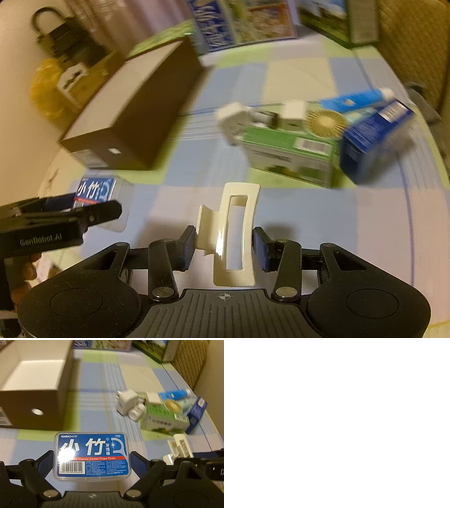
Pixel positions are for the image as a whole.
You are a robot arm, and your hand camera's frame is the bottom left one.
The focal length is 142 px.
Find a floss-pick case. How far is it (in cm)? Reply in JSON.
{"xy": [92, 456], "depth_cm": 14.0}
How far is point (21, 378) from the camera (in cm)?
43.4
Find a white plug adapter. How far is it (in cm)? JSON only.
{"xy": [127, 401], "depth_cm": 32.2}
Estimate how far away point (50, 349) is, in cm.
48.0
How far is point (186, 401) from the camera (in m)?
0.374
